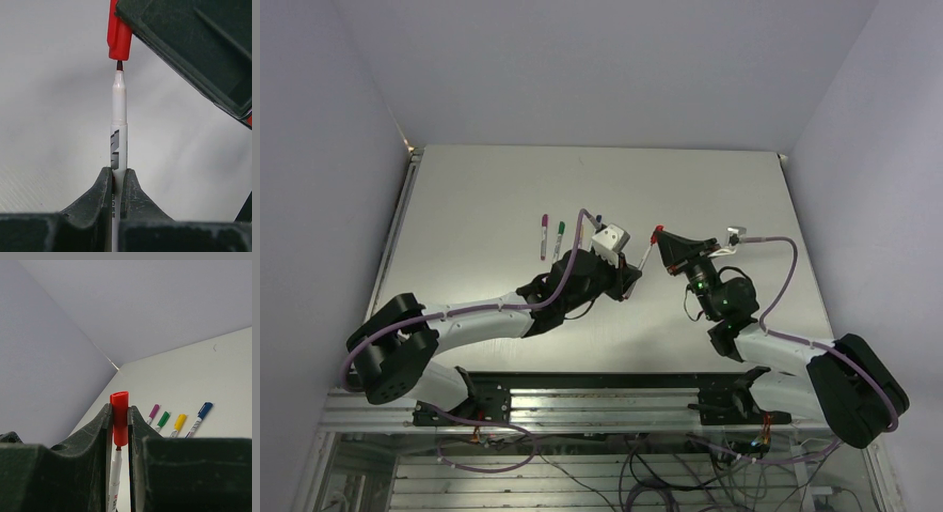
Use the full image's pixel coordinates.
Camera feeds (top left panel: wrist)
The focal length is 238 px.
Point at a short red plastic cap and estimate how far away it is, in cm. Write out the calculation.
Pixel: (119, 33)
Opposite edges: (108, 29), (132, 32)
Size in the image = sqrt((132 - 108)**2 + (32 - 29)**2) = 24 px
Real size ~ 1.2 cm
Depth = focal length * real size / size in the image = 238 * 1.2 / 24 = 11.9 cm
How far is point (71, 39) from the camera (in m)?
0.401
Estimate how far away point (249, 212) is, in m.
0.378
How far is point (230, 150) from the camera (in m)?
0.420
